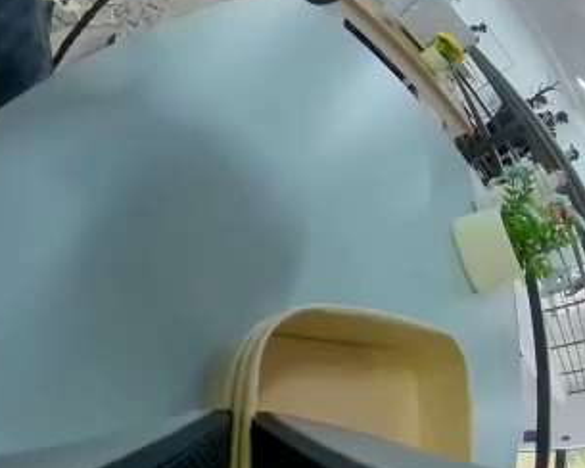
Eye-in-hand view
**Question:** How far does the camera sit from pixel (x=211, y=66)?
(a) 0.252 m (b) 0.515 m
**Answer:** a

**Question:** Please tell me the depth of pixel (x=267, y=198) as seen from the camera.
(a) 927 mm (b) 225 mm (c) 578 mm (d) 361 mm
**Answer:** b

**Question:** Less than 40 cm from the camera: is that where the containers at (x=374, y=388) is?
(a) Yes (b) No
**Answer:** a

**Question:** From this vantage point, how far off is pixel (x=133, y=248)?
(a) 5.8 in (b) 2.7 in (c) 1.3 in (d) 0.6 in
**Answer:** a

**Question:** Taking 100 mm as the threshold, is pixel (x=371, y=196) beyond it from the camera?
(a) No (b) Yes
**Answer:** b

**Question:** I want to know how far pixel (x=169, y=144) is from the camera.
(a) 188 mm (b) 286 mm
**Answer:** a

